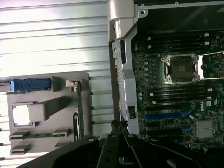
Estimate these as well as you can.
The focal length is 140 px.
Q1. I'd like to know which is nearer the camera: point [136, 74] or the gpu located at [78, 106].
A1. the gpu located at [78, 106]

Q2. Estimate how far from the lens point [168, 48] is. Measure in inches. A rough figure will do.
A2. That's 14 in.

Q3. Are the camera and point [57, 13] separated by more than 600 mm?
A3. no

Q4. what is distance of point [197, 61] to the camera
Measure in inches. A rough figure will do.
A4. Its depth is about 13 in.

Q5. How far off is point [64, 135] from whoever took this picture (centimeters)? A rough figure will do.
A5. Roughly 34 cm from the viewpoint.

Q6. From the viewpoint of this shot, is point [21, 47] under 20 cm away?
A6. no

